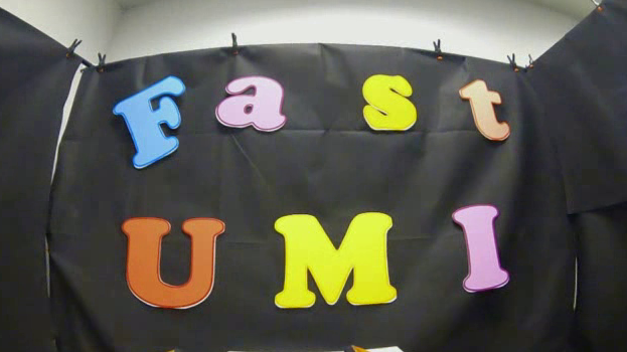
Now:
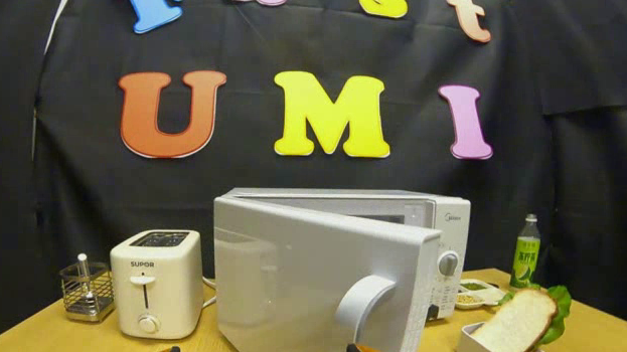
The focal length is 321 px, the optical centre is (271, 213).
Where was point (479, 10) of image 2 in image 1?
[495, 97]
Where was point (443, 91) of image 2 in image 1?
[457, 216]
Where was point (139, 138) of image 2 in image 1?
[144, 287]
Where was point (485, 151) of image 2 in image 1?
[501, 278]
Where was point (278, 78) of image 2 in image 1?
[278, 224]
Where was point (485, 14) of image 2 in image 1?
[502, 101]
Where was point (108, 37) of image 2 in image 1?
[110, 169]
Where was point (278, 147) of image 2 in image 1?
[279, 300]
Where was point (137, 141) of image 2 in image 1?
[143, 290]
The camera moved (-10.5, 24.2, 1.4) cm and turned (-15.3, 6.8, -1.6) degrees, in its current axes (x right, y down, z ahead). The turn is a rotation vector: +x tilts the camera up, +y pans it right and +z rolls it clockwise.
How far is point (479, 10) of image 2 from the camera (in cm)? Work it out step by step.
Same point in image 1: (495, 97)
Lens distortion: too large to triangulate
Depth: about 86.3 cm
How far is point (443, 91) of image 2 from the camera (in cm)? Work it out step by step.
Same point in image 1: (457, 216)
Lens distortion: too large to triangulate
Depth: about 87.4 cm
